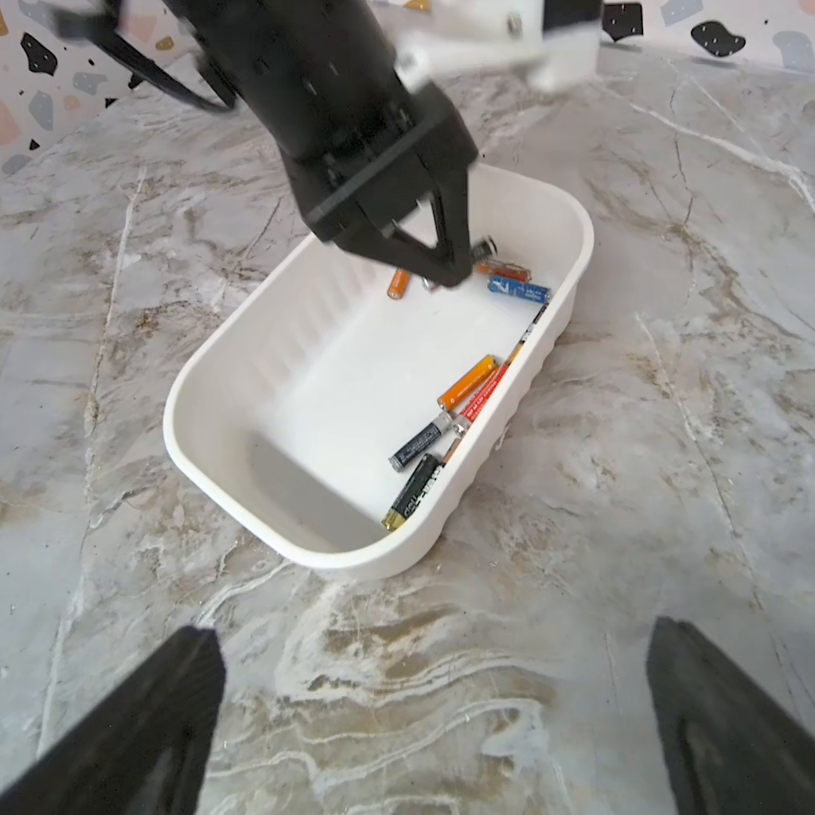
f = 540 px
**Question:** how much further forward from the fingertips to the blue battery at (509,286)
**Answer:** 281 mm.

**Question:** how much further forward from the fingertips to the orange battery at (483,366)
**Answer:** 227 mm.

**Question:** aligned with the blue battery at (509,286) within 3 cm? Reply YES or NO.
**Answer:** NO.

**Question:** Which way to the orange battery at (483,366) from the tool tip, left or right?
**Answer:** Right.

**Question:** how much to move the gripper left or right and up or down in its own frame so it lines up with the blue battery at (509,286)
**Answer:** Right: 46 mm / down: 42 mm.

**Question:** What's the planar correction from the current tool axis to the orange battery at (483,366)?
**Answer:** Right: 25 mm / down: 70 mm.

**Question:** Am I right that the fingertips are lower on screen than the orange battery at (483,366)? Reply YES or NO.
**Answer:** YES.

